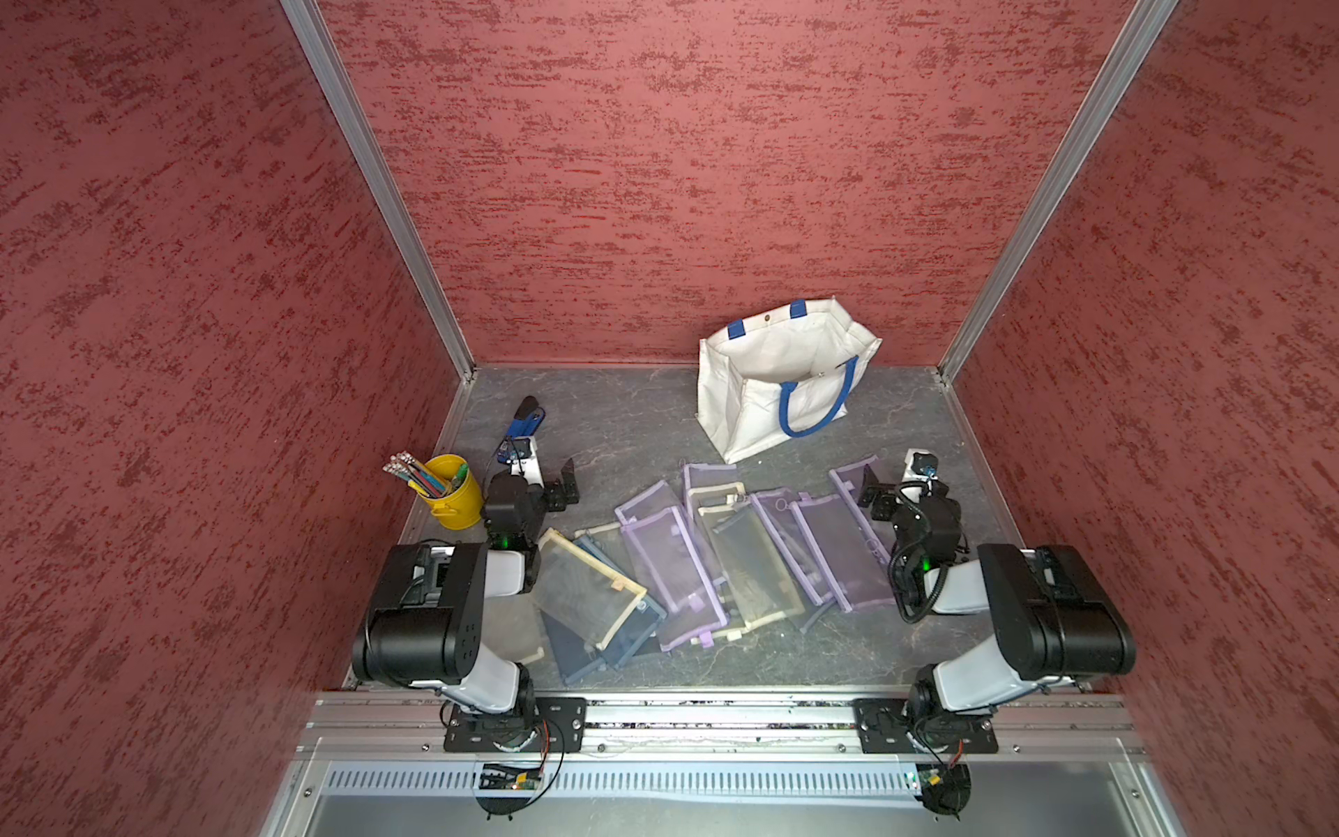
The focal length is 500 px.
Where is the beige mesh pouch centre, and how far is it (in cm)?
(761, 588), 85.0 cm
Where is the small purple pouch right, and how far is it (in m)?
(848, 479), 1.022 m
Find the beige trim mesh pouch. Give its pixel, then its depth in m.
(590, 598), 0.884 m
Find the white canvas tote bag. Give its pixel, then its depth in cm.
(792, 369), 114.4 cm
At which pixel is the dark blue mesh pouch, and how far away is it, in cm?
(578, 660), 80.6 cm
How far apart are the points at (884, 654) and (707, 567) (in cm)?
31.8
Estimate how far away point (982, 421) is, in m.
1.14
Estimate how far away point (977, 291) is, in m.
1.10
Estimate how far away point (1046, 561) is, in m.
0.54
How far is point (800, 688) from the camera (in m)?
0.80
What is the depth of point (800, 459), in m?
1.07
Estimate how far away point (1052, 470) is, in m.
0.93
